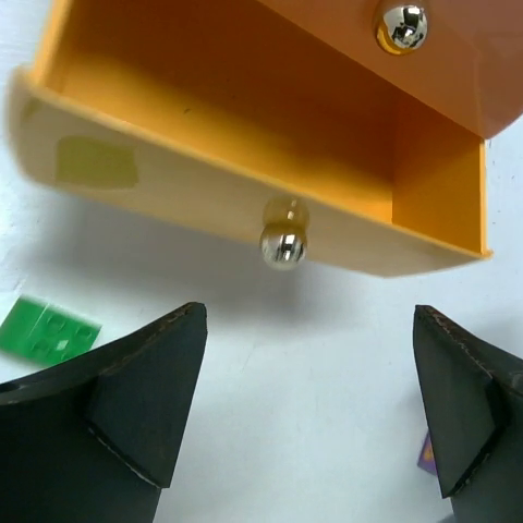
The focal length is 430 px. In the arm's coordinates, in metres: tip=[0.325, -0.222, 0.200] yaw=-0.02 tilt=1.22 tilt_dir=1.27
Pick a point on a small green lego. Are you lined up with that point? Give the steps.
Small green lego: pixel (39, 332)
Spot straight below the gripper: (156, 341)
Gap right in the image: about -0.070 m
Gap up in the image: about 0.001 m
Image right, in the arm's axes = (cos(yaw), sin(yaw)) = (cos(-0.02), sin(-0.02)) = (1.000, -0.020)
Image up, in the arm's axes = (-sin(yaw), cos(yaw)) = (0.020, 1.000)
Move = gap right * image right + gap up * image up = -0.070 * (1.000, -0.020) + 0.001 * (0.020, 1.000) = (-0.070, 0.002) m
Target = tip + move = (0.325, -0.222) + (-0.070, 0.002) = (0.255, -0.220) m
Distance to move = sqrt((-0.070)^2 + 0.002^2) = 0.070 m
Lined up (within 0.02 m)? 0.070 >= 0.02, so no
